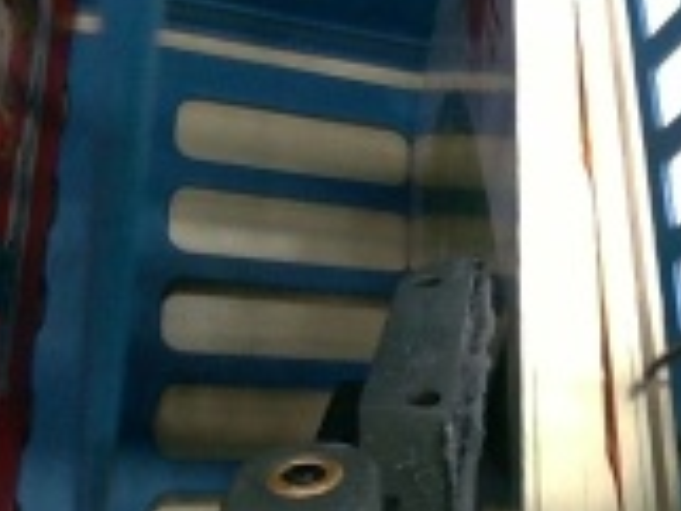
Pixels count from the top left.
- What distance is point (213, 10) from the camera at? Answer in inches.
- approximately 9.5 inches
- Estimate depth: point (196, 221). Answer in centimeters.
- approximately 22.5 centimeters
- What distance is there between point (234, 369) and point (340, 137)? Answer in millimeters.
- approximately 68 millimeters
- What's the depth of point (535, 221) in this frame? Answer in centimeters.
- approximately 10.3 centimeters
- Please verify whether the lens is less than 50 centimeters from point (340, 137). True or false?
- true
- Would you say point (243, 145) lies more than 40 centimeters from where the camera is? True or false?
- false
